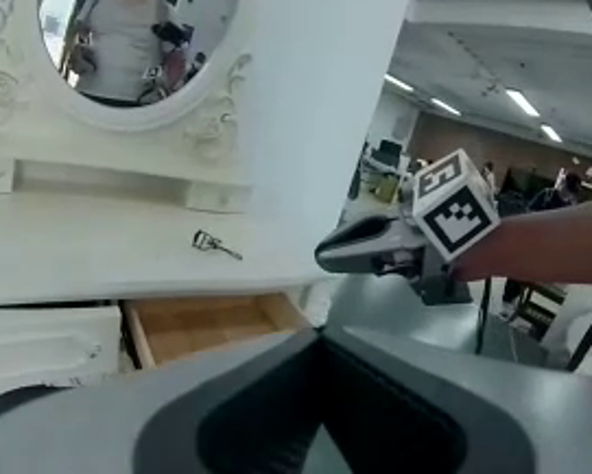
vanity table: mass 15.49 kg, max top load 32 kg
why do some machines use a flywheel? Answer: A flywheel stores rotational energy and smooths out changes in speed.
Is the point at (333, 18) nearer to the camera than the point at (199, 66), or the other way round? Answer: point at (199, 66)
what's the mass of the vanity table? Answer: 15.49 kg
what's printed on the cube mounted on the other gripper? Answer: black and white square fiducial markers
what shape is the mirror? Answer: The mirror looks round or oval, though its top is cut off.
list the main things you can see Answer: vanity table, mirror, open drawer, eyelash curler, two grippers, marker cube, ceiling lights, people
